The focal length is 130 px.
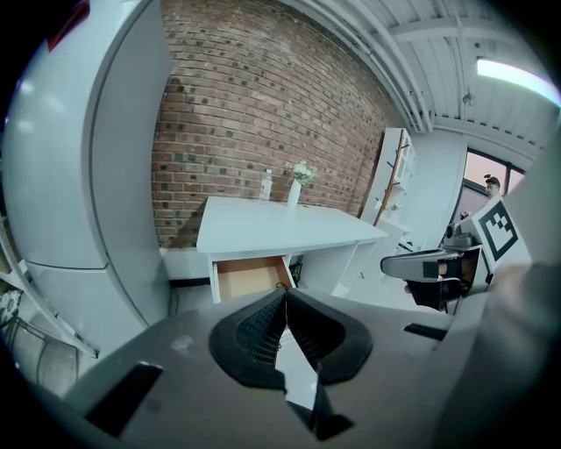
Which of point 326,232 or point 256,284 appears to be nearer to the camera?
point 256,284

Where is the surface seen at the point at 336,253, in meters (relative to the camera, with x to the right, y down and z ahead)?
(0.407, 0.239, 0.941)

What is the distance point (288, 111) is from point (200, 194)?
2.742 feet

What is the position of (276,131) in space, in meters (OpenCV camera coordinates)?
(-0.038, -0.628, 0.816)

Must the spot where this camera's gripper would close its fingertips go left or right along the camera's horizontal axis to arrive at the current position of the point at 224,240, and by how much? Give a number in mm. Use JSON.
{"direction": "left", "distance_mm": 177}

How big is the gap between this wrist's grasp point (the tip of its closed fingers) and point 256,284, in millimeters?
496

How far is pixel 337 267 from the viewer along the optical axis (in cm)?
91.7

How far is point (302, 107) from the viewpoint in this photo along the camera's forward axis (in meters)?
0.812

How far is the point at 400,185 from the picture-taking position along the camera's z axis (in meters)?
1.453

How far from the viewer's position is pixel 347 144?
1.150m

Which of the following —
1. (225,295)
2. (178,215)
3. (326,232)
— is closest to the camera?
(225,295)

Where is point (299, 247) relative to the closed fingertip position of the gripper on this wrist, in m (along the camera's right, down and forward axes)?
(0.054, 0.041, 0.354)

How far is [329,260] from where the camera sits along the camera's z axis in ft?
3.260

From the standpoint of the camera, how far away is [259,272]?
581mm

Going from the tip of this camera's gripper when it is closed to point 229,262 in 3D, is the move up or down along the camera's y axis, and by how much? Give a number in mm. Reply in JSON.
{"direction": "down", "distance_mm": 117}

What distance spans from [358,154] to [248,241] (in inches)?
60.44

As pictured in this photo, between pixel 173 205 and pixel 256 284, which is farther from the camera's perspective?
pixel 173 205

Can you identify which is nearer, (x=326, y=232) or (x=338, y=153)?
(x=326, y=232)

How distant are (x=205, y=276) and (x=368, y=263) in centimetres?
179.0

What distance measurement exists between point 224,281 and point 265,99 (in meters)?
1.077

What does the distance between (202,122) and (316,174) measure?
949 millimetres

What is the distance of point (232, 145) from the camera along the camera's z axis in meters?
0.733

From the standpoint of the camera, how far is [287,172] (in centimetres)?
98.4

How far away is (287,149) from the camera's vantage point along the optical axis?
90.7 cm

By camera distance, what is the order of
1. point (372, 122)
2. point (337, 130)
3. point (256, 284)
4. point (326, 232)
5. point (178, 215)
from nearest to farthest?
point (256, 284)
point (326, 232)
point (178, 215)
point (337, 130)
point (372, 122)

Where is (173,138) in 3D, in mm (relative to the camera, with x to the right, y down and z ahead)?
(-614, -474, 553)

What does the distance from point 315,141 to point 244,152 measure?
595 mm
